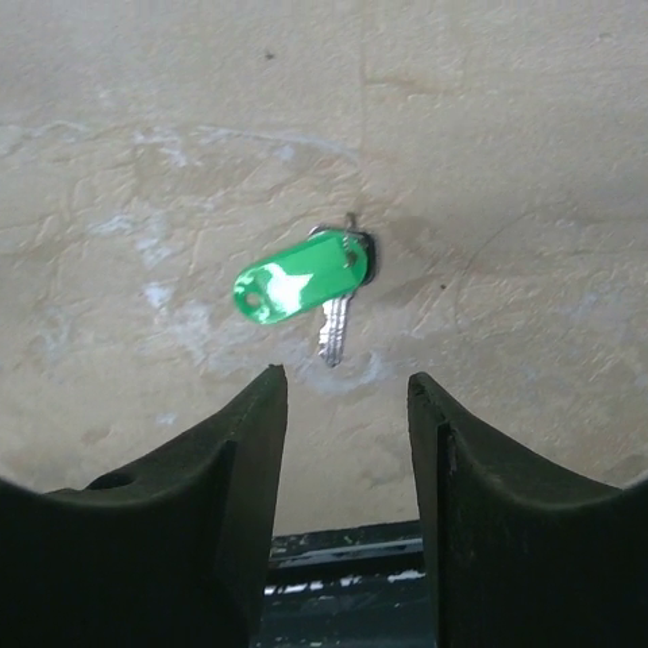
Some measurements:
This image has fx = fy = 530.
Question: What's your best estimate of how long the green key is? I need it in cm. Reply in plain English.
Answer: 5.0 cm, roughly.

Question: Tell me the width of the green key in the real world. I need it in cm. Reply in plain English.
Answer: Around 2.1 cm across.

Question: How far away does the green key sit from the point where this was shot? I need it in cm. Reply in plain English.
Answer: 17.7 cm or so.

